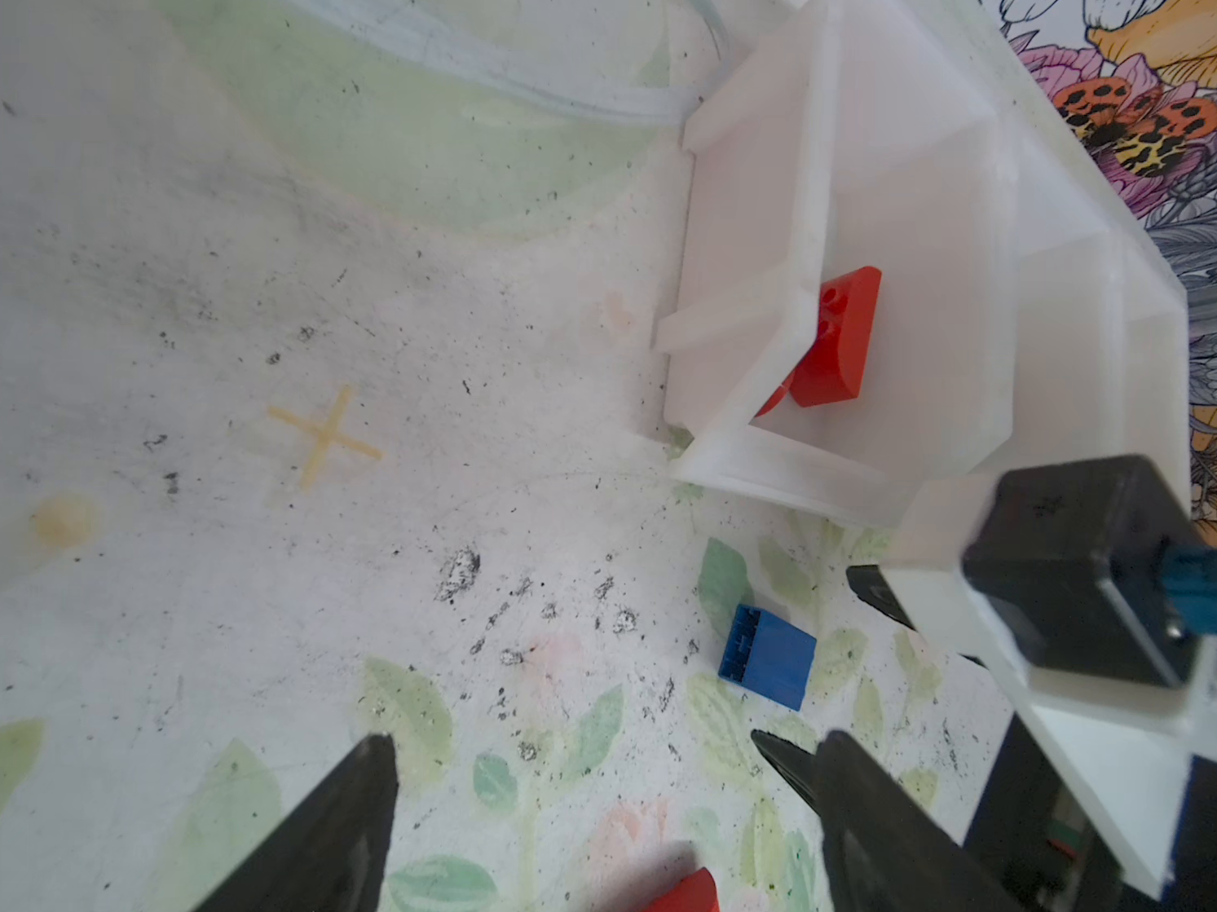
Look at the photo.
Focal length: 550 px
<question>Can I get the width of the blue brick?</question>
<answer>4.0 cm, roughly.</answer>
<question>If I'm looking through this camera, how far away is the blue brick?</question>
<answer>23.3 cm or so.</answer>
